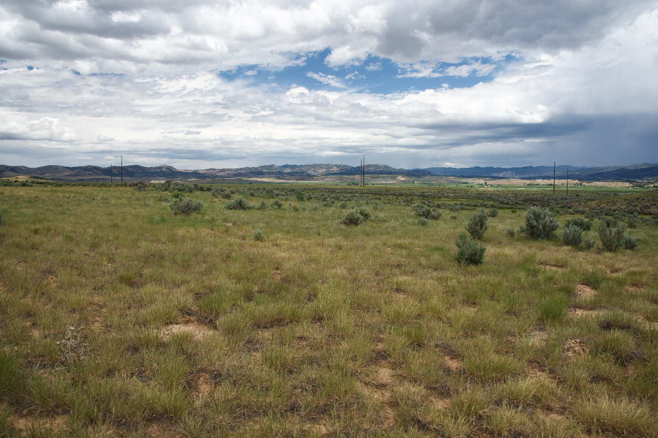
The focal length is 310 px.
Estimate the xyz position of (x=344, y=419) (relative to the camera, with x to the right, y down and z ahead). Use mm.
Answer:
(152, 1990, 3057)

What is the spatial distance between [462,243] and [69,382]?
960cm

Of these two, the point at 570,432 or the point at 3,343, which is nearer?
the point at 570,432

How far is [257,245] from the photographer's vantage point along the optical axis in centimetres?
1071

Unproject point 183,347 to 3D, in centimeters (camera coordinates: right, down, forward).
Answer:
(-199, 176, 421)

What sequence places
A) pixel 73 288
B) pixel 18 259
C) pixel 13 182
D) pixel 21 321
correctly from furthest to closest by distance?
pixel 13 182
pixel 18 259
pixel 73 288
pixel 21 321

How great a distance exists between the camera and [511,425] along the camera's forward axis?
9.79 ft

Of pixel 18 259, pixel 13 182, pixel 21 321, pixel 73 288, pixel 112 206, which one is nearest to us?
pixel 21 321

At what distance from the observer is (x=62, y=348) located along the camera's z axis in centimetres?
363

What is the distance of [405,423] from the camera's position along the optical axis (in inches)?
119

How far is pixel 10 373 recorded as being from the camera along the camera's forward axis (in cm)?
322

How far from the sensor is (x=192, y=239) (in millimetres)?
11008

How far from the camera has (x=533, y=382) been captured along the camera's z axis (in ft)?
11.6

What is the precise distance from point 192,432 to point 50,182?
87.2 metres

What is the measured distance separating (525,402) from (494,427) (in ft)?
2.15

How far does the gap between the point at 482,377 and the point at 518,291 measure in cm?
396

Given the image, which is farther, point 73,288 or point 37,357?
point 73,288

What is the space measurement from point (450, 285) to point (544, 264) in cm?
483

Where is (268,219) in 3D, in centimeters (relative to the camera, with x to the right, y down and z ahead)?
(-340, 1, 1738)

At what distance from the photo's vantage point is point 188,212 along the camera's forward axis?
17531mm

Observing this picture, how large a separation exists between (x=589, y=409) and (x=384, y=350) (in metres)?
2.25

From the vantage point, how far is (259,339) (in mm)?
4609

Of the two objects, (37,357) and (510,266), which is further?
(510,266)
